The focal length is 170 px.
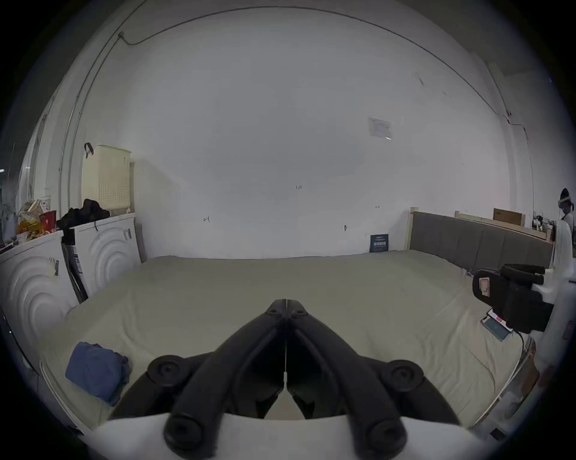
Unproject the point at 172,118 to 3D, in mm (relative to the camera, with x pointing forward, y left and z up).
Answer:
(914, 884, 862)

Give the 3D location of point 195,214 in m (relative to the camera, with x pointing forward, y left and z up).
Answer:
(1.071, 0.646, 0.111)

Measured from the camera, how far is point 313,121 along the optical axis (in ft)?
3.33

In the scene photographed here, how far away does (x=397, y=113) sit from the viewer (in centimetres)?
102.6

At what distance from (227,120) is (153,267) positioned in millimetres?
1087

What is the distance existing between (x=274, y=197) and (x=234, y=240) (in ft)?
1.32

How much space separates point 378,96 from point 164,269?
201.4 centimetres

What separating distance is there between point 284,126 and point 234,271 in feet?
3.18

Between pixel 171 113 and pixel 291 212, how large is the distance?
48.68 inches

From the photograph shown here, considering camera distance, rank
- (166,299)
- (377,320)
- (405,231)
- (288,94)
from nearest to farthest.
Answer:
(377,320), (166,299), (288,94), (405,231)

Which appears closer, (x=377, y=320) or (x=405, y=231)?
(x=377, y=320)

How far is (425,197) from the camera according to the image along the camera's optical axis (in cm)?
117.3

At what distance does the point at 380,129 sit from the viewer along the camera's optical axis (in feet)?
3.45

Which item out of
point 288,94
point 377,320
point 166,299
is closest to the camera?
point 377,320

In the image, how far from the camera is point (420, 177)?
44.91 inches

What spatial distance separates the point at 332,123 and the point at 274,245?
958 millimetres

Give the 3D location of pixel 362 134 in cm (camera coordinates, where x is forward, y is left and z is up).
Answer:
(105.3, -54.5, 71.8)

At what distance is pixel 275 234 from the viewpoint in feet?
3.73

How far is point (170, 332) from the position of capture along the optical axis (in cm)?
37.7

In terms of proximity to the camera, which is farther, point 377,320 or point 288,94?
point 288,94

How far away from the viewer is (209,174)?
103.0 cm

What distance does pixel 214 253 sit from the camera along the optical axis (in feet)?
3.70
